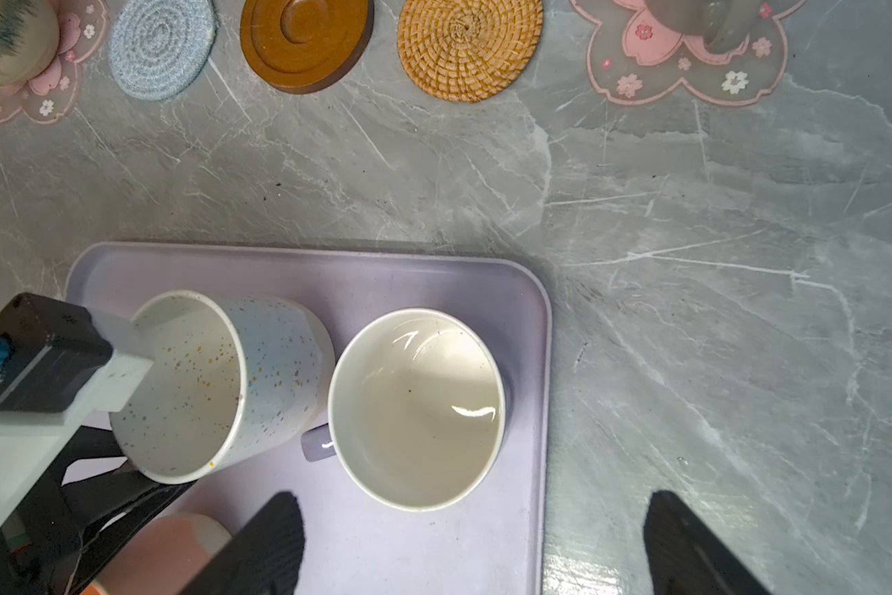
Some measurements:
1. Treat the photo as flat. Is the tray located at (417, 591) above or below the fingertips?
below
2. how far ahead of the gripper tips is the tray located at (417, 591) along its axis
10.5cm
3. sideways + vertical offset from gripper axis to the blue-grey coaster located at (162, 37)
25.6cm left, 6.3cm up
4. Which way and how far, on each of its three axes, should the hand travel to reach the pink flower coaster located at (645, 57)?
11.8cm right, 5.8cm up, 26.0cm forward
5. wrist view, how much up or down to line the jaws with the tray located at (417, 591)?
21.7cm down
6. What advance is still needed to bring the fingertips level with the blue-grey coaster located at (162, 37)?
36.4cm
